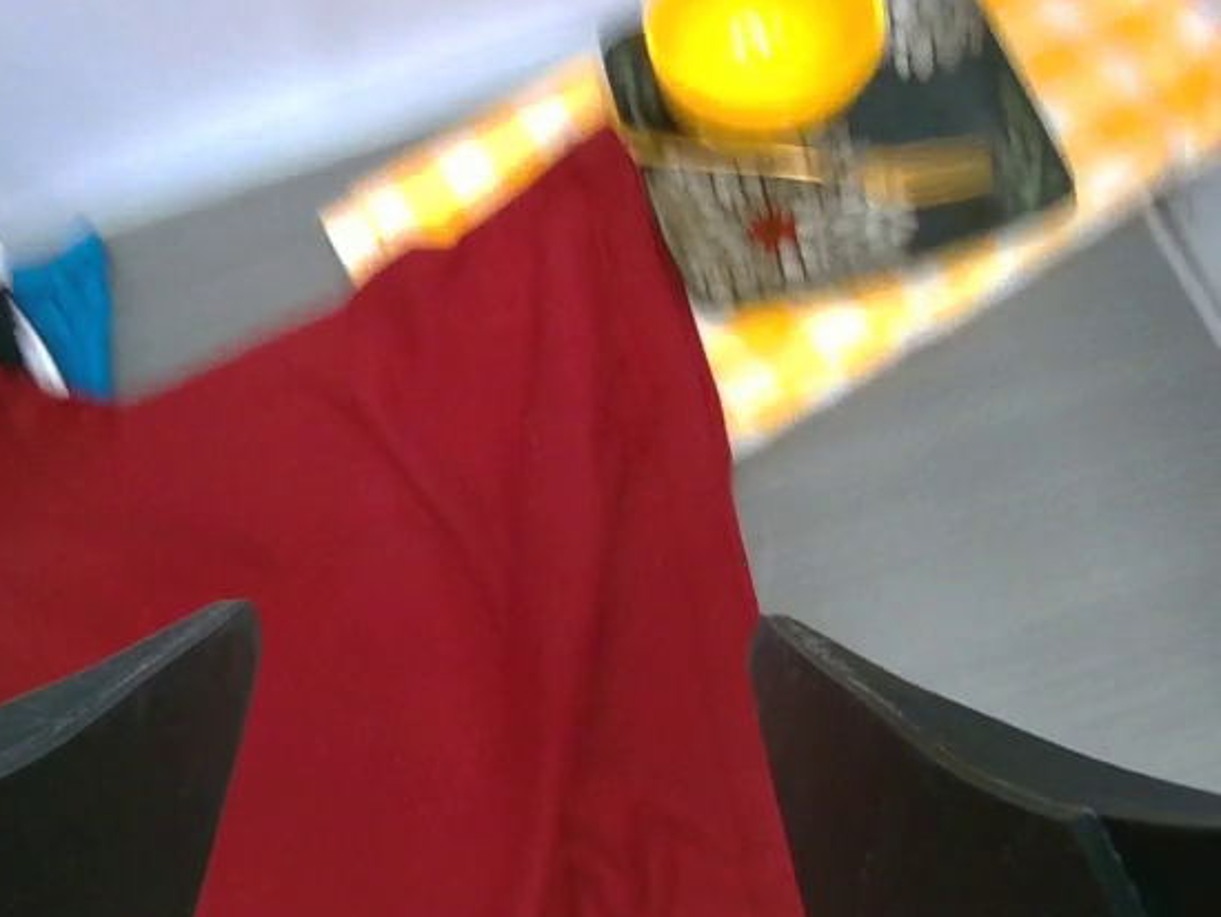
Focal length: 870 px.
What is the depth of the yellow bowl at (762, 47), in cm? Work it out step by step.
Physical size ≈ 10.1 cm
Edge pixels: (656, 72), (873, 72)
Size in pixels = 873 - 656 = 217 px
Distance from the camera = focal length · physical size / size in pixels = 870 · 10.1 / 217 = 40.5 cm
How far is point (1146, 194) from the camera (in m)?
0.428
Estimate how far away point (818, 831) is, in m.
0.117
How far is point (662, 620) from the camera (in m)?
0.405
